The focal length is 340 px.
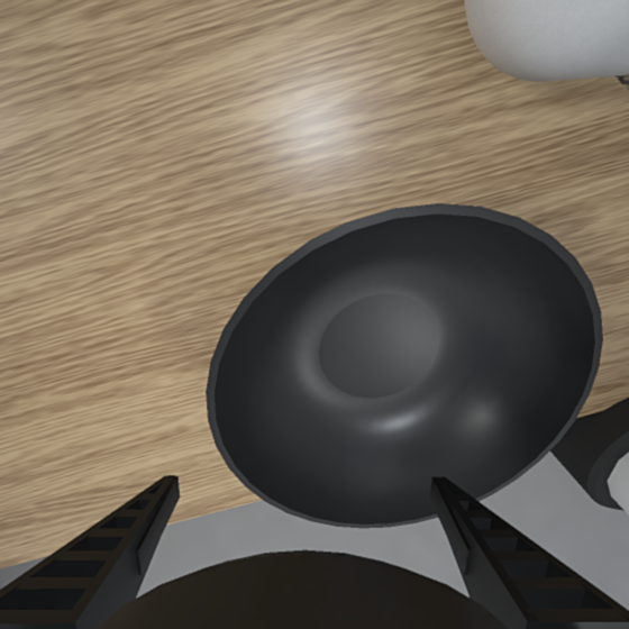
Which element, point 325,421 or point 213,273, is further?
point 325,421

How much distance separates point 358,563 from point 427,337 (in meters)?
0.14

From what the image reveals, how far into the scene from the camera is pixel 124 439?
0.618 ft

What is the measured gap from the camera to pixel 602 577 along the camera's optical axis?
0.38 m

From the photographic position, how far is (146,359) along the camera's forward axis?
16.7 cm

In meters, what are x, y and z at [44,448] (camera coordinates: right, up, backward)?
(-0.146, -0.073, -0.186)

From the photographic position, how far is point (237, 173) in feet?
0.44

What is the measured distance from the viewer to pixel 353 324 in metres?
0.16

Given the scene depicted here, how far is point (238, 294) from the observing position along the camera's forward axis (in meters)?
0.16

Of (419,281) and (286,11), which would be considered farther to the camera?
(419,281)

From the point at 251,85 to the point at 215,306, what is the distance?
0.09 m

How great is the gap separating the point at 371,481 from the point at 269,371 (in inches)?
3.27

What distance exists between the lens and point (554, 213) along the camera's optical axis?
15.3cm

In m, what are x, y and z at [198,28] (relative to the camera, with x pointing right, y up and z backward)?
(-0.038, 0.094, -0.113)

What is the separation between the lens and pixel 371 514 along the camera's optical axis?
17.1cm

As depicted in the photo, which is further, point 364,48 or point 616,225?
point 616,225

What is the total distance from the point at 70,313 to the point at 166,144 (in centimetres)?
8.7
